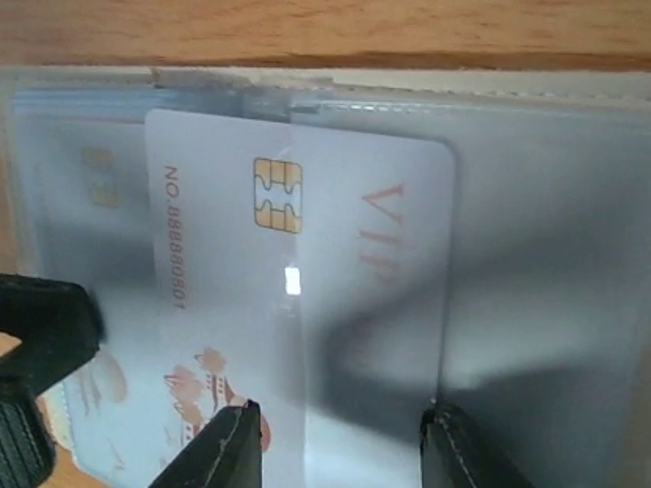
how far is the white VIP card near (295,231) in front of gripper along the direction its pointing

17 mm

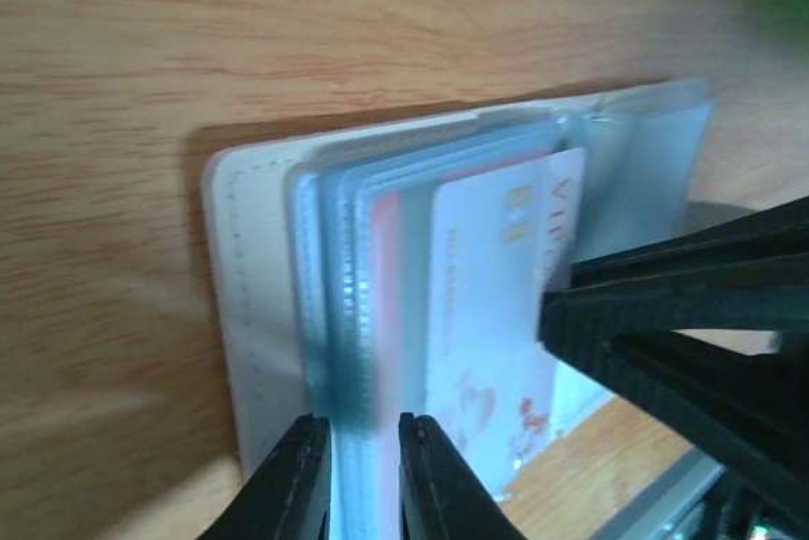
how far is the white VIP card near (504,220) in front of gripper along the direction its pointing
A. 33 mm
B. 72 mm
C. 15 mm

A.

